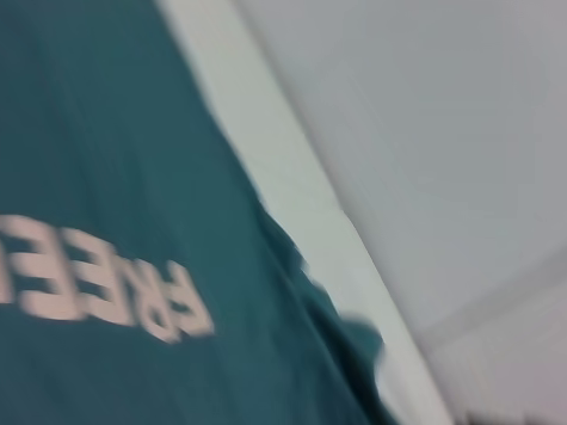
**Where along the depth axis is the point at (408, 308), counting from the camera in centimetres? Just the number.**
91.8

**Where along the depth axis is the point at (507, 56), counting from the camera in centimetres? Just the number.**
89.8

**Where along the depth axis is the point at (203, 211), counting from the camera in centimetres? Just the number.**
54.4

